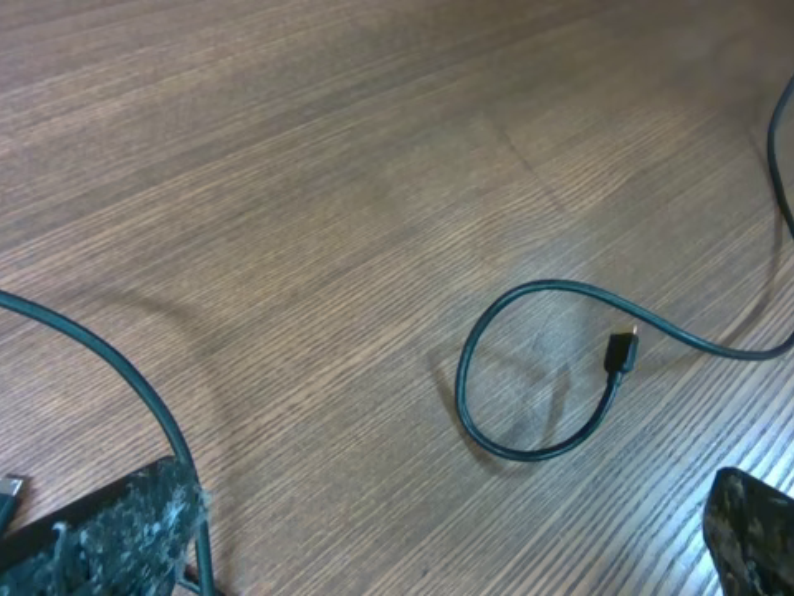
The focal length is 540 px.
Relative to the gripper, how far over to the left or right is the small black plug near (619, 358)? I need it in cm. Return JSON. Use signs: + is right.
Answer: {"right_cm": 9.1}
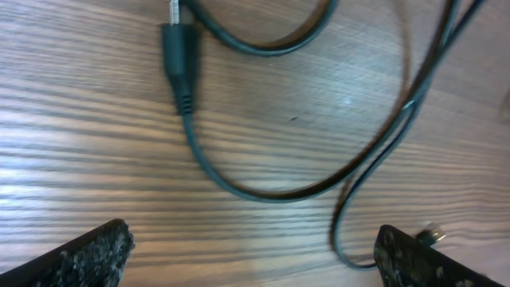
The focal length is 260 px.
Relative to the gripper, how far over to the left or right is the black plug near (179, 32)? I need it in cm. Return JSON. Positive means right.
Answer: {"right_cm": -3.1}
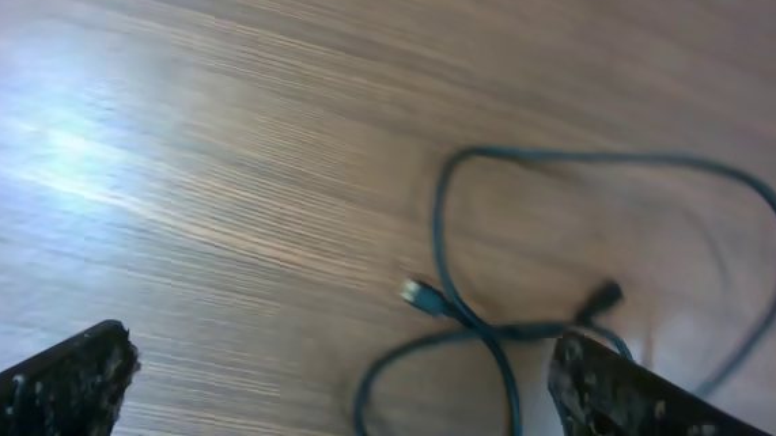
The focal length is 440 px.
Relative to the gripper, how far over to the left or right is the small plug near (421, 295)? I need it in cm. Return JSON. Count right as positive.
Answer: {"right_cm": 4.8}
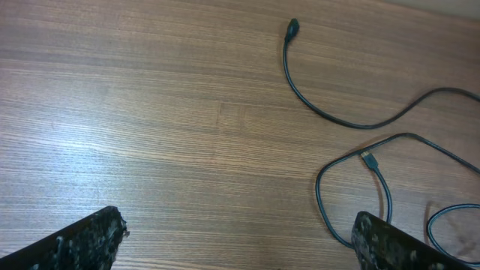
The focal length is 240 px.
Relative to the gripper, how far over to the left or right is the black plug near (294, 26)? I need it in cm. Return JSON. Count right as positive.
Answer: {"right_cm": 9.4}
